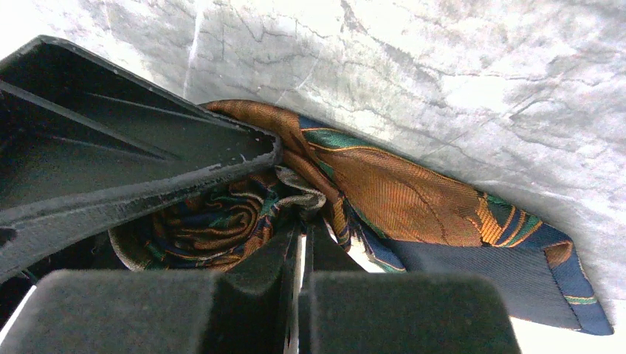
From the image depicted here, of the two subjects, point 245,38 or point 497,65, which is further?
point 245,38

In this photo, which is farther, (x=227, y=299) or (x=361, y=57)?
(x=361, y=57)

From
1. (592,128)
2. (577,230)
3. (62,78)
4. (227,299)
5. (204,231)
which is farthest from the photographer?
(204,231)

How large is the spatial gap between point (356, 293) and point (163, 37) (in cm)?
12.3

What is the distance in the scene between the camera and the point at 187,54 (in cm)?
11.8

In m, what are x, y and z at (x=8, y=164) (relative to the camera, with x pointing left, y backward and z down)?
(0.085, -0.087, -0.003)

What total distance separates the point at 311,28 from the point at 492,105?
0.151ft

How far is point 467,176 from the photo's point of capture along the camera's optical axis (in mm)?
89

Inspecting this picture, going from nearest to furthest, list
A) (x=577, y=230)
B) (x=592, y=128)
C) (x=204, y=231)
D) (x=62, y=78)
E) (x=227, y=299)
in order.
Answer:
(x=227, y=299), (x=592, y=128), (x=577, y=230), (x=62, y=78), (x=204, y=231)

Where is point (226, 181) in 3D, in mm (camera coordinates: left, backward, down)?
(30, -103, 2)

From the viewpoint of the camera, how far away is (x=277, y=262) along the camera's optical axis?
84mm

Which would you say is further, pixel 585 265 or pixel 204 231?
pixel 204 231

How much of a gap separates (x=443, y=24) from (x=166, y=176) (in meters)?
0.082

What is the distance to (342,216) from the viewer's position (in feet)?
0.401

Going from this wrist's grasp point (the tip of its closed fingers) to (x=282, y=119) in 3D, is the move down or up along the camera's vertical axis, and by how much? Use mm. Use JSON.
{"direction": "up", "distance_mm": 38}

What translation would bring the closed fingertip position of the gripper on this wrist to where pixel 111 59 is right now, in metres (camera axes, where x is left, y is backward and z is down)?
(0.096, -0.007, -0.076)

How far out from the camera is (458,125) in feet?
0.255

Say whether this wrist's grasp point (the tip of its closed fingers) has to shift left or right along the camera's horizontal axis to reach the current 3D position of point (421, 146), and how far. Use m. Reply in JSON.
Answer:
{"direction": "right", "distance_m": 0.035}

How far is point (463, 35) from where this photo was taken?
6.2cm

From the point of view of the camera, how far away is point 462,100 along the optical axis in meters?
0.072

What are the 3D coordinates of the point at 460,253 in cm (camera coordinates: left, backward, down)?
(-4.7, -10.6, 2.6)

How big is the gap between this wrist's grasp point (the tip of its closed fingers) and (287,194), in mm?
24

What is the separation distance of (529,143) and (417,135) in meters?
0.026

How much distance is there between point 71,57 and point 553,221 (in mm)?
151

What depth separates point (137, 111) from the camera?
10.8 centimetres

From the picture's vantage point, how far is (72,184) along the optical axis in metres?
0.087

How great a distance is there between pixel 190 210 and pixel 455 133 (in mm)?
110
